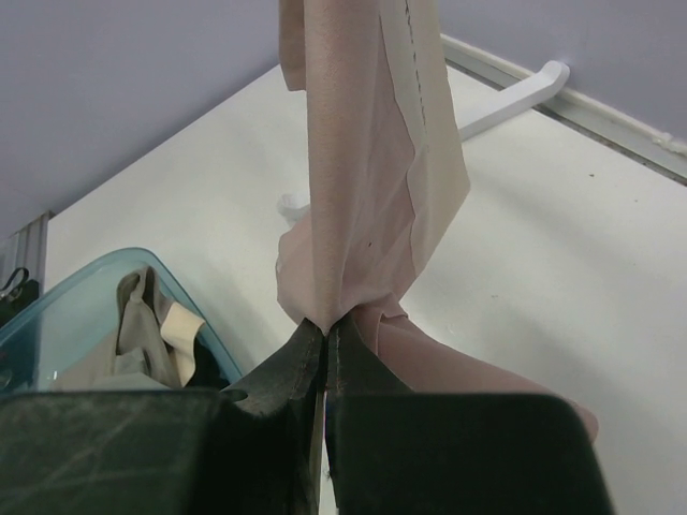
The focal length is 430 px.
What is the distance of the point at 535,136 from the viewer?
1.536 ft

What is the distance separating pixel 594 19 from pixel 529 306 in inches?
11.69

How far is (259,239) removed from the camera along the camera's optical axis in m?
0.537

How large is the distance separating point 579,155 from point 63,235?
0.795m

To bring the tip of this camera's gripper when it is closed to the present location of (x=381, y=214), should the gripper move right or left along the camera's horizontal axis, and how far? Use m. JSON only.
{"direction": "right", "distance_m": 0.019}

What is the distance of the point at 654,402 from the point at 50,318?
1.979ft

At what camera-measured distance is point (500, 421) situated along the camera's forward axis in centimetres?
3.2

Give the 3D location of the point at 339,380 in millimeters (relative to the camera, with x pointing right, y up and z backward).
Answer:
(-1, -23, -81)

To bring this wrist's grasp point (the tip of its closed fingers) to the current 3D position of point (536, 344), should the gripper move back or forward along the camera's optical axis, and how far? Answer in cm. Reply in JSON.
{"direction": "forward", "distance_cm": 19.1}

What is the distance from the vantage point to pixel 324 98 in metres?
0.110

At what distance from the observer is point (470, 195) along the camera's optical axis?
45.4 cm

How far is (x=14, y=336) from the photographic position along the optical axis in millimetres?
482

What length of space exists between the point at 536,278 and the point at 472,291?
0.182ft

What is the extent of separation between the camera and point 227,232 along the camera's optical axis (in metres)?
0.570

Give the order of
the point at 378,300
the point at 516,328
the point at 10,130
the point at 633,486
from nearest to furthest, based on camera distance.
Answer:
1. the point at 378,300
2. the point at 633,486
3. the point at 516,328
4. the point at 10,130

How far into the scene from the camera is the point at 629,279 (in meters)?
0.343

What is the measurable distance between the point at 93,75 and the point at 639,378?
857 mm

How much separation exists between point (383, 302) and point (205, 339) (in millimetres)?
261

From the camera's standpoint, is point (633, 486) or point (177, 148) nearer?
point (633, 486)

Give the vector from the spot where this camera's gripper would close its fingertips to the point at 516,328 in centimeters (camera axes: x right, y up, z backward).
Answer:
(14.9, -3.8, -20.5)

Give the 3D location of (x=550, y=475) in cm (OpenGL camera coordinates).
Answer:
(1.5, -1.5, -3.0)

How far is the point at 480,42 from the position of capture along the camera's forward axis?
591 mm

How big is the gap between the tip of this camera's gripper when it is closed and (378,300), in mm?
26

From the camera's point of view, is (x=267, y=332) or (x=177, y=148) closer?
(x=267, y=332)

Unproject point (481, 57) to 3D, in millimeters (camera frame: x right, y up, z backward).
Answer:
(190, 284, -589)

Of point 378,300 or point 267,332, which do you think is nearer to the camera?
point 378,300

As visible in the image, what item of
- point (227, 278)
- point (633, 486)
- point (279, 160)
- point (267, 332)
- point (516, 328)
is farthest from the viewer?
point (279, 160)
